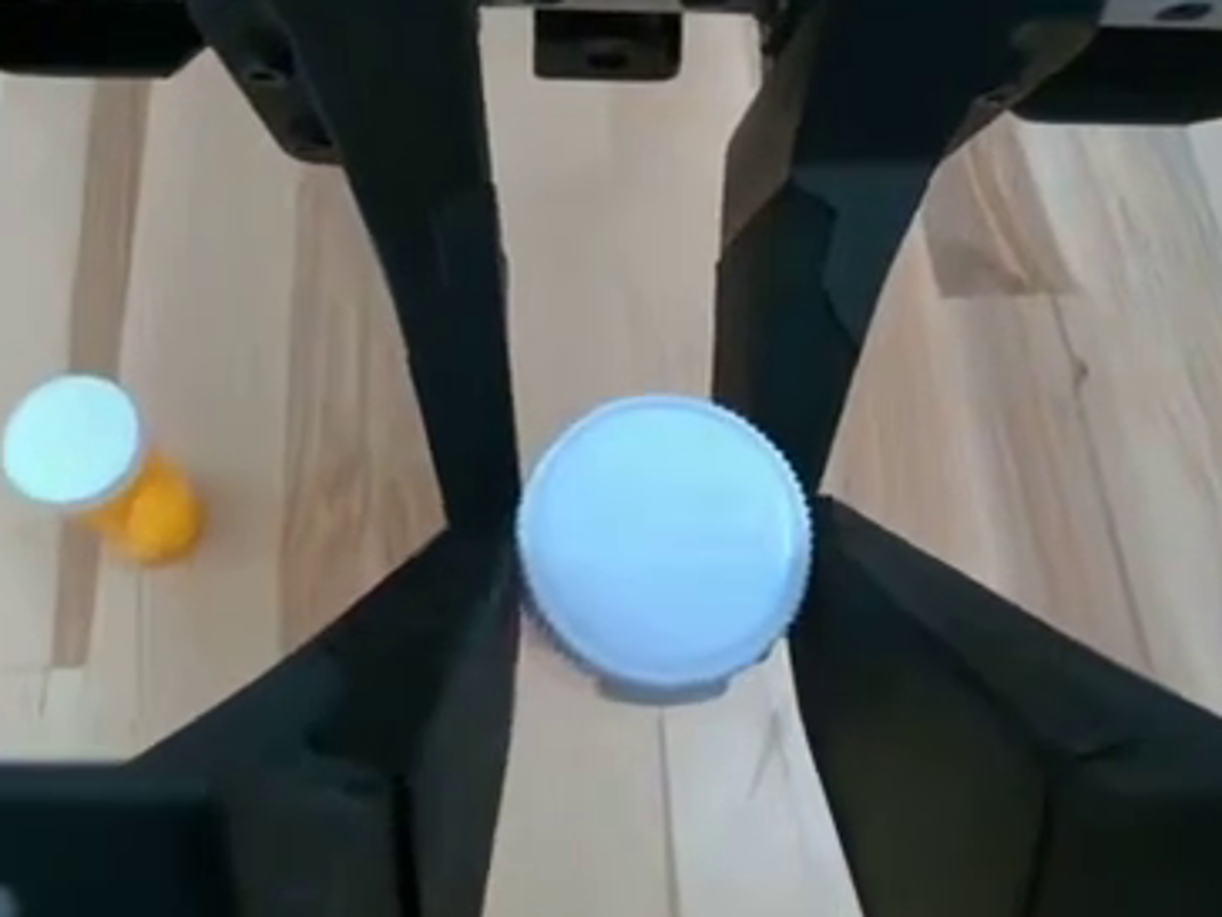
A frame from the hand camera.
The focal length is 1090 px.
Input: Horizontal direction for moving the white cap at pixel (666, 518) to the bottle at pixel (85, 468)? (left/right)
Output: left
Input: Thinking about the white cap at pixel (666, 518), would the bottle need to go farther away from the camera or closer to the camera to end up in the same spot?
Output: closer
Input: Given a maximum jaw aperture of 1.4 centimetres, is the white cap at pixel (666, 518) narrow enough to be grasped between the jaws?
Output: No.
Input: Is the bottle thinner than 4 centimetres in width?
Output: Yes.
